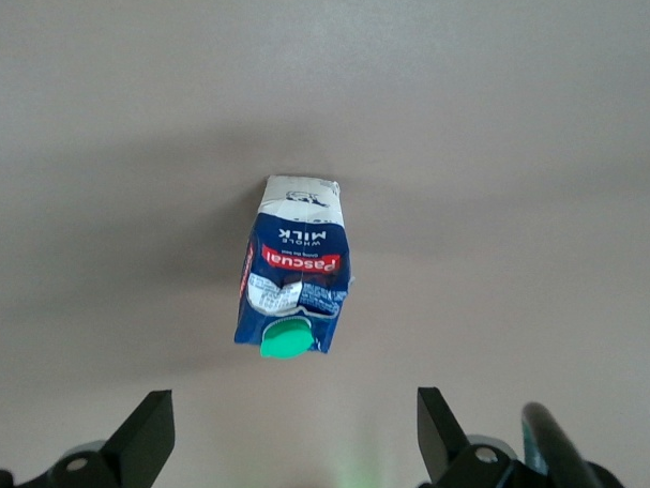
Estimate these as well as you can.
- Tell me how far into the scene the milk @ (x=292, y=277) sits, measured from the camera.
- 10.4 inches.
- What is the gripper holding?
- Nothing
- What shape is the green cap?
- Round
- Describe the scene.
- A small blue and white milk carton with a red label and a green cap sits alone on a plain, light grey surface. It appears upside down, with soft shadows around it. Two black gripper fingers show at the bottom edge of the view.
